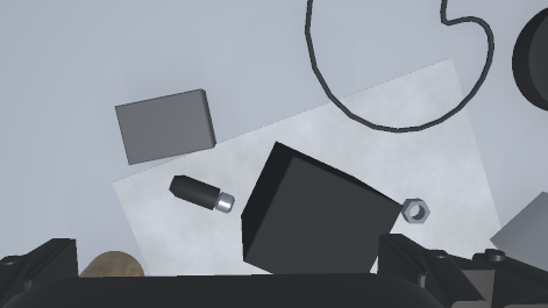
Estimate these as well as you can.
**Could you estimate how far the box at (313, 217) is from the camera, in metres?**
It's 0.225 metres away.

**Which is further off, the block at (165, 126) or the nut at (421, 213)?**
The nut is further.

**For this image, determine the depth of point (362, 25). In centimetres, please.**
Maybe 31.2 centimetres.

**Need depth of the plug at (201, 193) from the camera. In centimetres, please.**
It's roughly 29.6 centimetres from the lens.

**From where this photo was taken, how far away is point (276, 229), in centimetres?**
The depth is 22.4 centimetres.

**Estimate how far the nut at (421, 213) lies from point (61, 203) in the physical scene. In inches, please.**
It comes to 12.0 inches.

